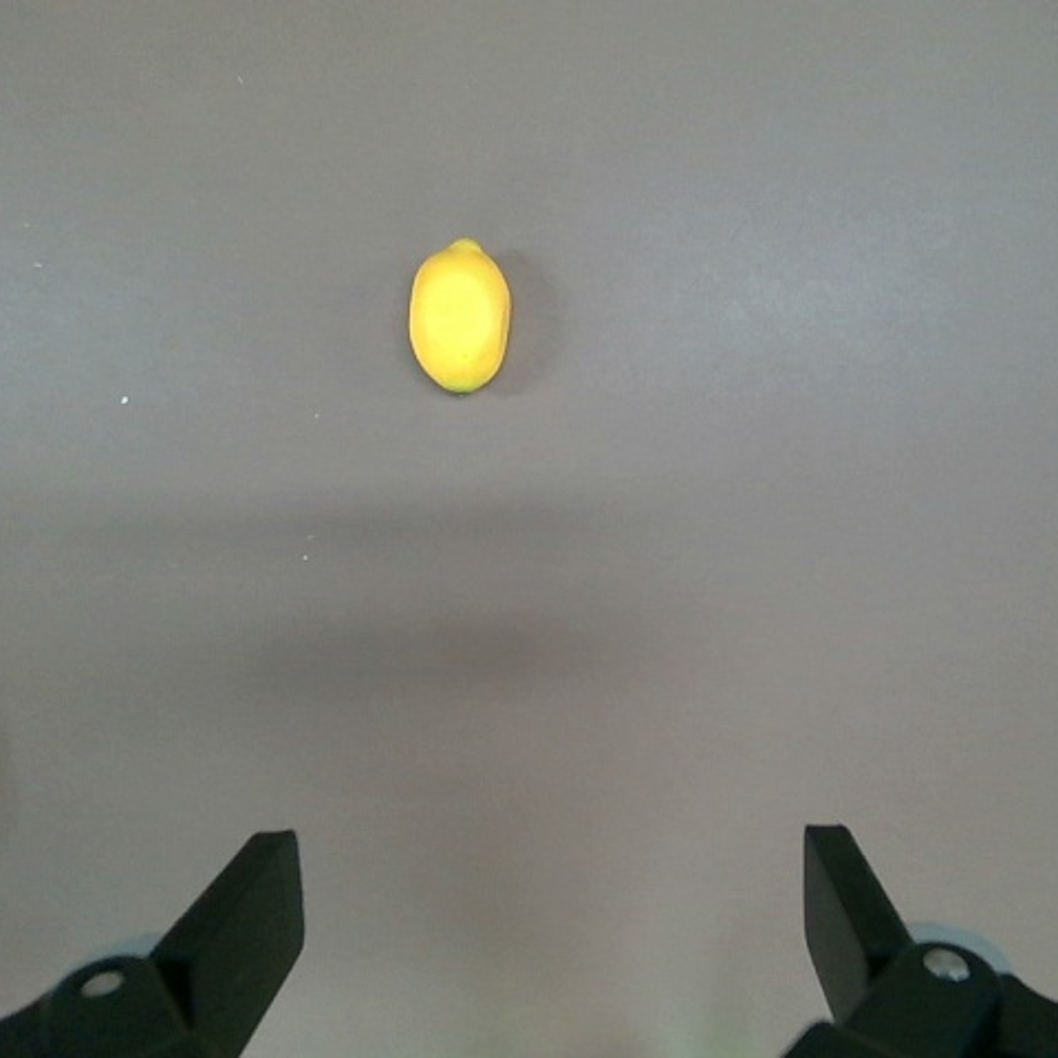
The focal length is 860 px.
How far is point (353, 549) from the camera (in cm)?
57.8
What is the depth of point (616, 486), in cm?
56.6
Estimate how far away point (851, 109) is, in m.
0.522
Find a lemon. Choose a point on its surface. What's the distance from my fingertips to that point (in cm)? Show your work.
Where the fingertips would meet: pixel (553, 843), depth ≈ 16.4 cm
Lemon: pixel (459, 309), depth ≈ 49.6 cm
Ahead = object depth - fingertip depth = 49.6 - 16.4 = 33.2 cm
Right of the fingertips ≈ -7.6 cm
Down from the fingertips ≈ -18.9 cm
Straight-line distance = √(ahead² + right² + down²) = √(33.2² + (-7.6)² + (-18.9)²) = 39.0 cm
